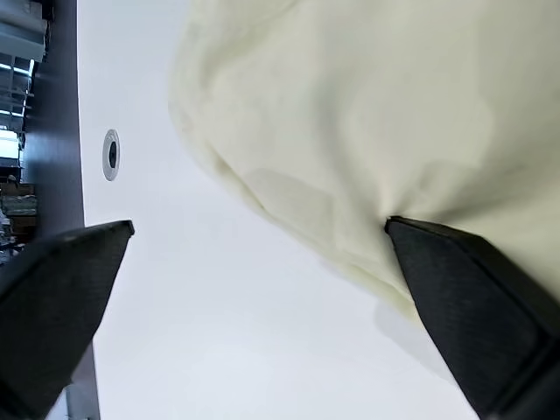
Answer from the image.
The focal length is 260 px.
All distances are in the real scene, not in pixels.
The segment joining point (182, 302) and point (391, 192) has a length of 0.21 m.
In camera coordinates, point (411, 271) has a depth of 0.08 m.
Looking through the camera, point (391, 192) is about 0.10 m away.
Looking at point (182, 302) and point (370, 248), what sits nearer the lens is point (370, 248).
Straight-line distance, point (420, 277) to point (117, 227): 0.10 m.
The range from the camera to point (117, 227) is 0.09 m.
